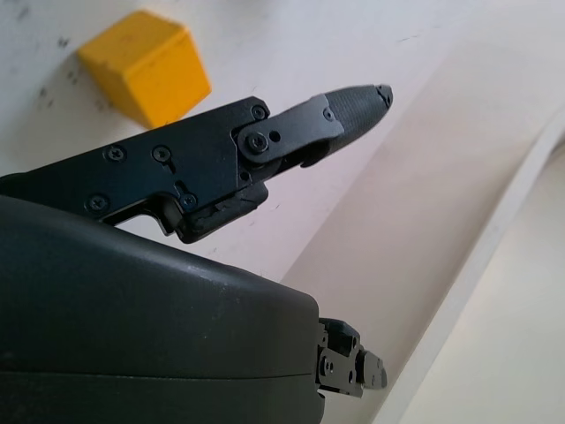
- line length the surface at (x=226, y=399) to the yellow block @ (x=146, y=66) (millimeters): 184
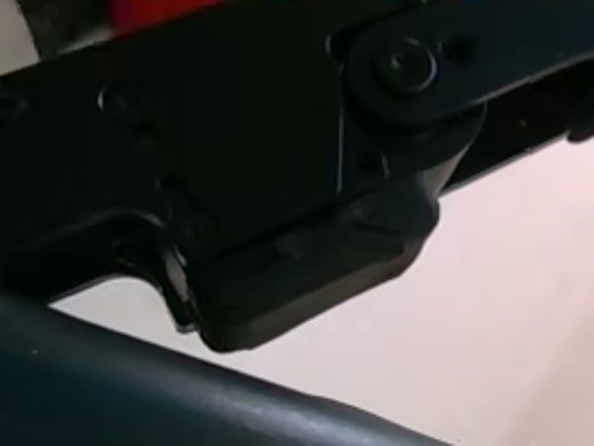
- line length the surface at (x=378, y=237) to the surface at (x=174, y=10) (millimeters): 167
